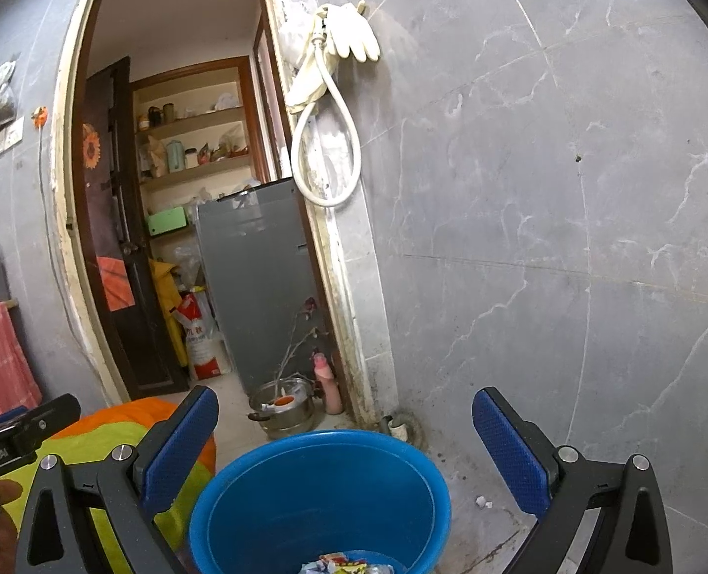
Out of point (534,347) and point (149,141), which one is the farther away?
=> Point (149,141) is further.
What is the direct line distance between point (372,137) and point (534,347) in cm? Roughly is fine.
=> I get 57 cm.
Is point (140,76) or is point (112,219) the farther one from the camera?
=> Looks like point (140,76).
Point (286,247) or point (303,101), which one's closer?
=> Point (303,101) is nearer the lens.
Checking: how far is point (140,76) from point (149,141) in cm? Roughly is fine.
=> Estimated: 55 cm.
Quick one: depth of point (372,137) in cm? Roughly is fine.
=> Maybe 67 cm.
